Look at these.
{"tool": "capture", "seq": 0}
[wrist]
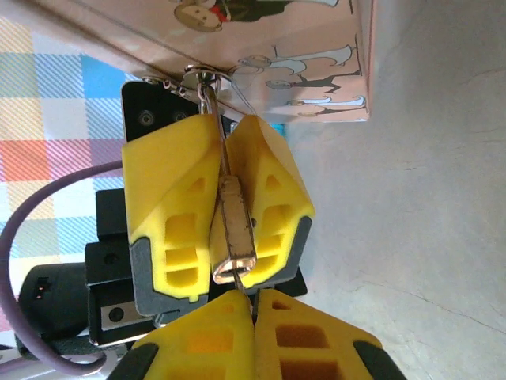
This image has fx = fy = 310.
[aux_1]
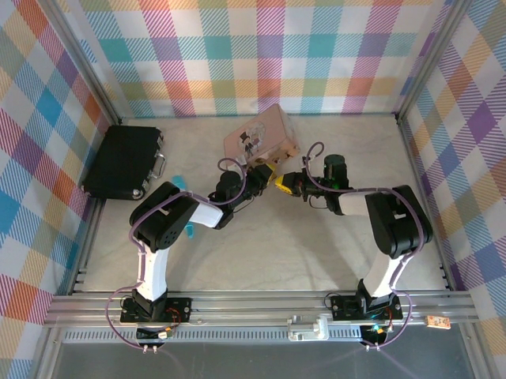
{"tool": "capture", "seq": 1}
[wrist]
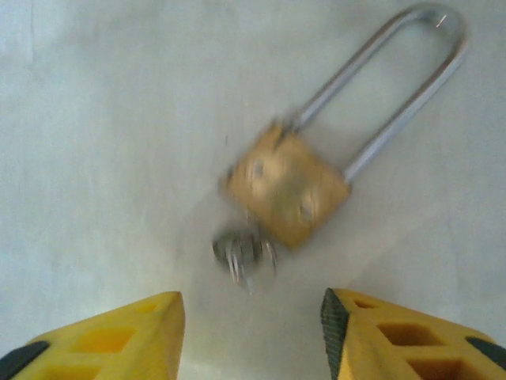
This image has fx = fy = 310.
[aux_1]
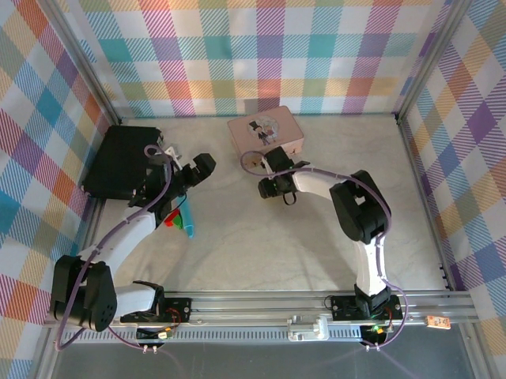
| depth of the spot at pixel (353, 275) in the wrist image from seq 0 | 26.9 centimetres |
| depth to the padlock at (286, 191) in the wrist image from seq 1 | 8.7 centimetres |
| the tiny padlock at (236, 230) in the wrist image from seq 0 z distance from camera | 8.7 centimetres |
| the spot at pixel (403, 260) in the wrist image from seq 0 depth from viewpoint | 20.5 centimetres |
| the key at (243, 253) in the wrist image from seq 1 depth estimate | 9.9 centimetres |
